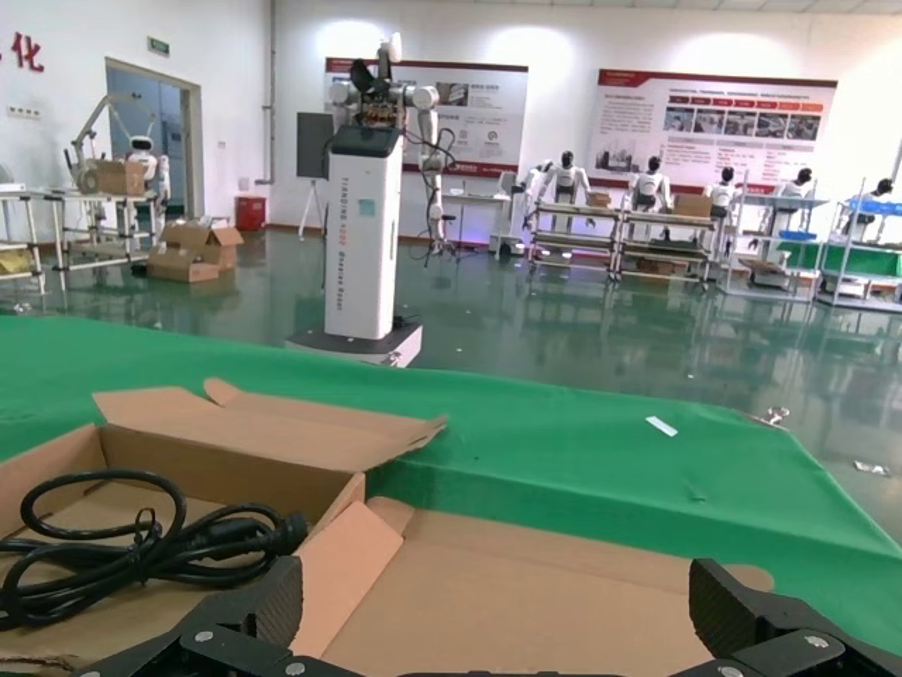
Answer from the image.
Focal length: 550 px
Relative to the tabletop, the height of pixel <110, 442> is 3.2 cm.
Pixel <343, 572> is 3.1 cm above the tabletop.
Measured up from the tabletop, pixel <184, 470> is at 1.8 cm.
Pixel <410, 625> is 1.6 cm above the tabletop.
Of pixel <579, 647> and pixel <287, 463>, pixel <579, 647> is lower.
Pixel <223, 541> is 2.2 cm above the tabletop.
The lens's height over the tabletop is 26.6 cm.
